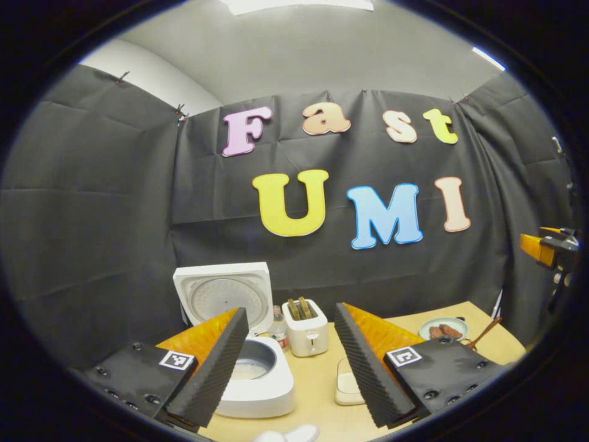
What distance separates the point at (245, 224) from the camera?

Approximately 0.959 m

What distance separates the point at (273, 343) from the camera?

Approximately 0.466 m

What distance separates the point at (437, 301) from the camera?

Approximately 0.782 m

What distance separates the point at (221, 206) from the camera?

Approximately 0.987 m

